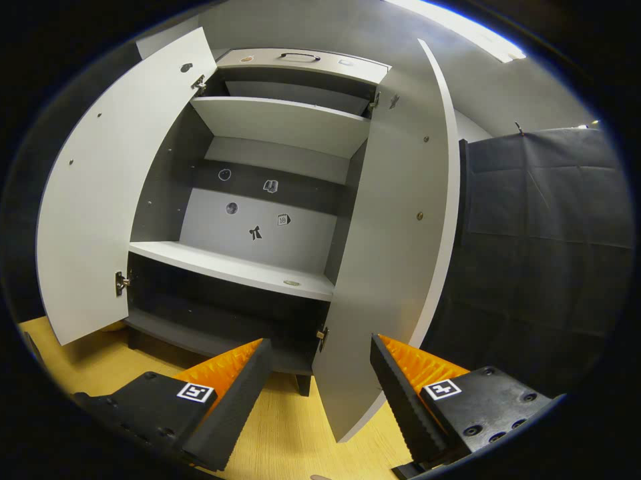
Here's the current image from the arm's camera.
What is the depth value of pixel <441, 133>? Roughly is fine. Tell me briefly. Pixel <441, 133> lies at roughly 155 millimeters from the camera.
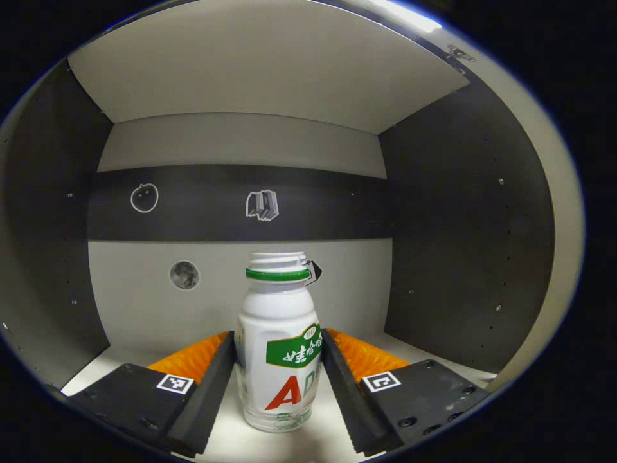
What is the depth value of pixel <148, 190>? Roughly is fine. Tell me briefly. Pixel <148, 190> lies at roughly 208 millimeters from the camera.
